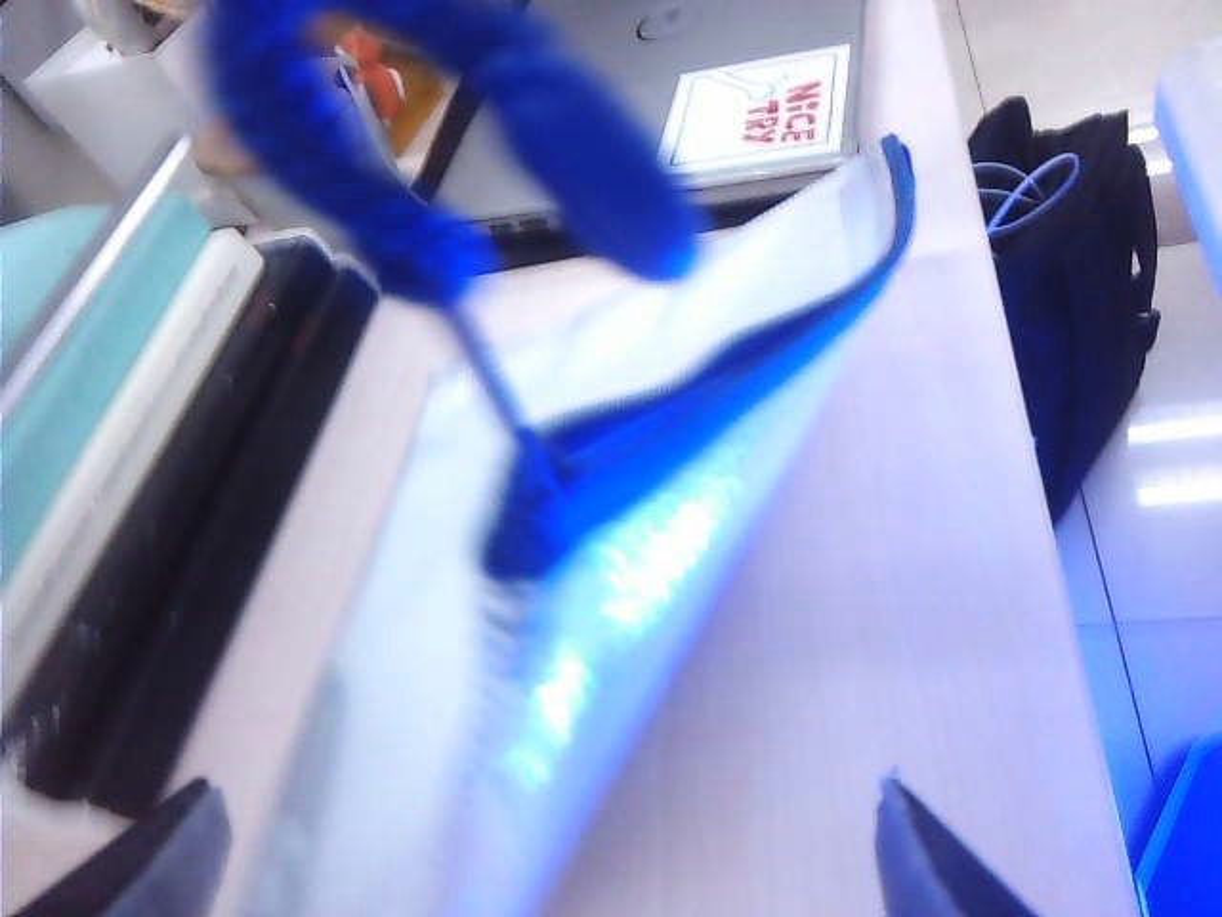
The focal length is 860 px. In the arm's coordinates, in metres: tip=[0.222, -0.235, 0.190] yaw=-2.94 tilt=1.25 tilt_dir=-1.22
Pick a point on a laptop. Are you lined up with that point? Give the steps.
Laptop: pixel (739, 86)
Where the gripper would land, going straight down: below the picture
Gap right in the picture: about 0.009 m
Gap up in the picture: about 0.420 m
Picture right, in the arm's axes = (cos(yaw), sin(yaw)) = (cos(-2.94), sin(-2.94)) = (-0.980, -0.200)
Picture up, in the arm's axes = (-sin(yaw), cos(yaw)) = (0.200, -0.980)
Move = gap right * picture right + gap up * picture up = 0.009 * (-0.980, -0.200) + 0.420 * (0.200, -0.980) = (0.075, -0.413) m
Goal = tip + move = (0.222, -0.235) + (0.075, -0.413) = (0.297, -0.648) m
Length of the move = sqrt(0.075^2 + (-0.413)^2) = 0.420 m
Lined up (within 0.02 m)? 0.420 >= 0.02, so no
